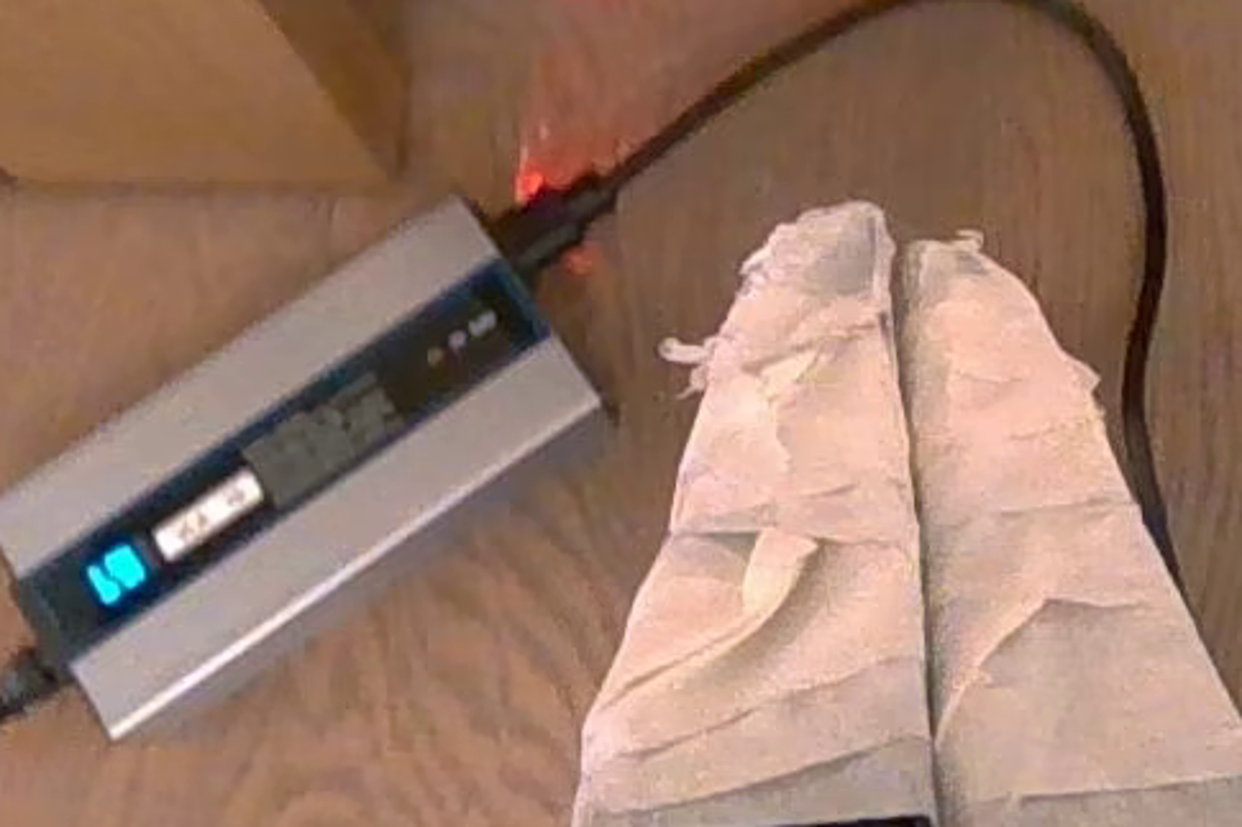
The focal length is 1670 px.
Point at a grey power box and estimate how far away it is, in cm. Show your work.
Position in the image: (208, 528)
Endpoints: (42, 641), (539, 310)
Size in pixels = √((539 - 42)² + (641 - 310)²) = 597 px
Physical size ≈ 21.1 cm
Distance from the camera = focal length × physical size / size in pixels = 1670 × 21.1 / 597 = 59.0 cm
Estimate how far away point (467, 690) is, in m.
0.634
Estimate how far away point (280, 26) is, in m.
0.501
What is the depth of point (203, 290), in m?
0.667
